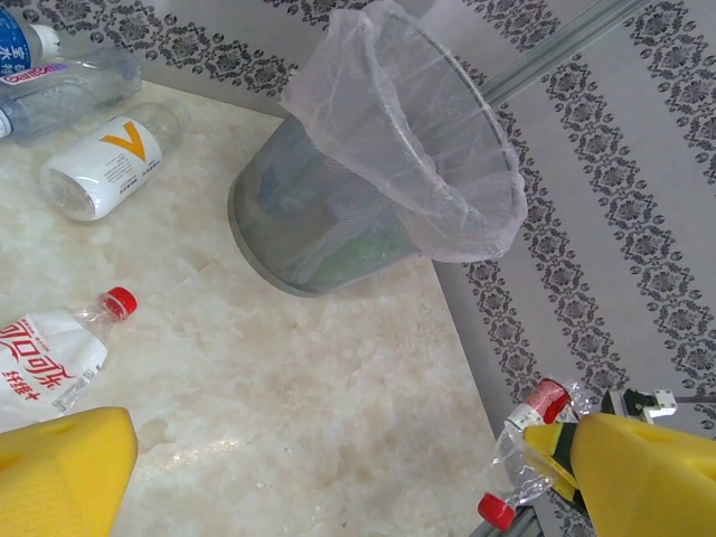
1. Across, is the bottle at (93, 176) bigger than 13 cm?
no
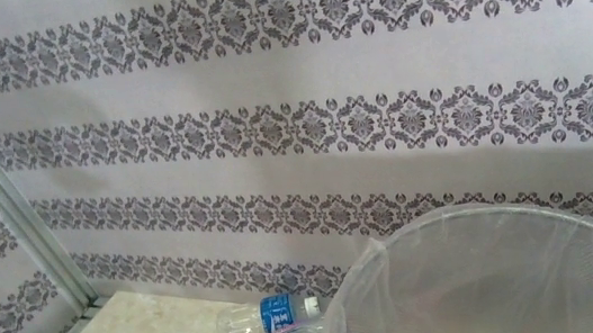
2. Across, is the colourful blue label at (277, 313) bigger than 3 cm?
yes
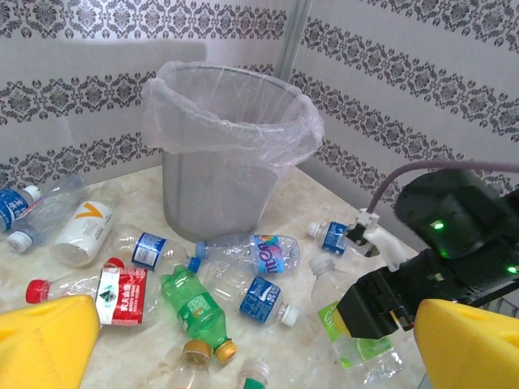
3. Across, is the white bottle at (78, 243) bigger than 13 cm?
no
